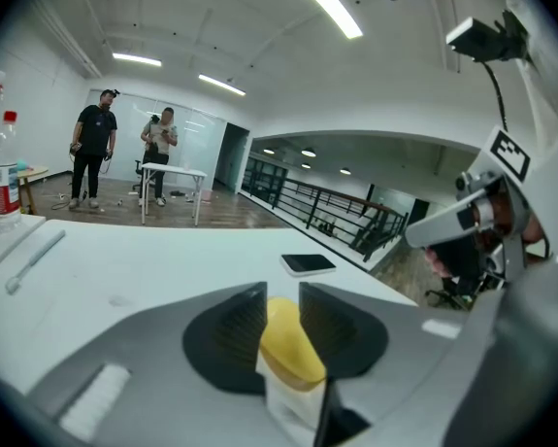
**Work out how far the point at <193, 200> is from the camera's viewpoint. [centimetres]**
280.2 centimetres

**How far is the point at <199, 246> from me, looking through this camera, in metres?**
0.295 metres

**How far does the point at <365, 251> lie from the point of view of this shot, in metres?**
2.226 metres

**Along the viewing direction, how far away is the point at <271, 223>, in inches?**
111.2 inches

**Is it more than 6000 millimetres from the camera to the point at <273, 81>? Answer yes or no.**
no

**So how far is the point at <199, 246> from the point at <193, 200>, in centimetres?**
303.9 centimetres

